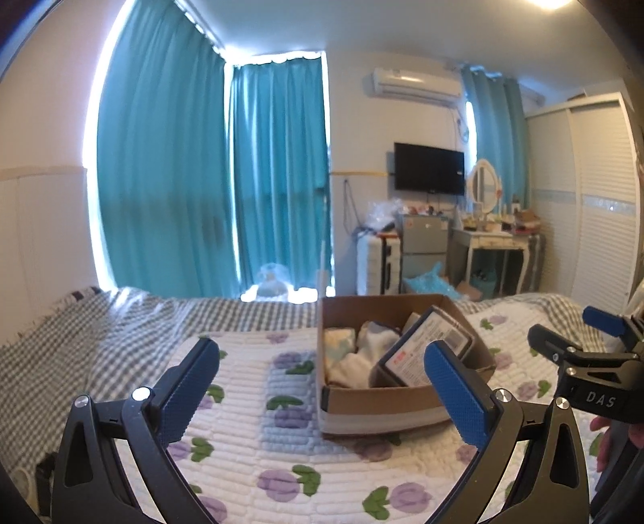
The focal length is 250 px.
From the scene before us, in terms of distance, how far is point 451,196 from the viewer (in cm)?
203.5

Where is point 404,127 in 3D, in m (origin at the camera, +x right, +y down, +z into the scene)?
(0.766, -1.299, 1.892)

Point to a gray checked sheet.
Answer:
[52, 355]

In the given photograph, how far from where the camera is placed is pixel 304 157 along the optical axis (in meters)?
2.092

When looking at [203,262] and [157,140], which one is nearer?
[157,140]

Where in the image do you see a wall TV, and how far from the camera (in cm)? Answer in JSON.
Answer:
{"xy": [429, 166], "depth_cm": 192.2}

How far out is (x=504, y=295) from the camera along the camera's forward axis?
2.089 metres

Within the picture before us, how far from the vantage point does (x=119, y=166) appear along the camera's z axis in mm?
768

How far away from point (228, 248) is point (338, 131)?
1.423 m

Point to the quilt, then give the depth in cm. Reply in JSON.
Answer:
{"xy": [250, 435], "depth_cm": 25.7}

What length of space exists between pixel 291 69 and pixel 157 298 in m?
2.366

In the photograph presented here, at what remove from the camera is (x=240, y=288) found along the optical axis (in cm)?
231.3

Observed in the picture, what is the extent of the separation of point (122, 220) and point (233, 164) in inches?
55.29

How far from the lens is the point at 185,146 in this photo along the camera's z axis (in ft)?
4.254

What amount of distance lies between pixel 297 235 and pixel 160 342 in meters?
1.914

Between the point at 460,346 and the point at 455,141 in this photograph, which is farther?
the point at 455,141

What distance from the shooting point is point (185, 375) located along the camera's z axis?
3.02 inches

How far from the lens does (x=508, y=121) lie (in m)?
1.677

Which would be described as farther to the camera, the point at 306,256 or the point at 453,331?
the point at 306,256

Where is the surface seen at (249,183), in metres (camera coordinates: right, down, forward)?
(-0.644, -0.806, 2.113)
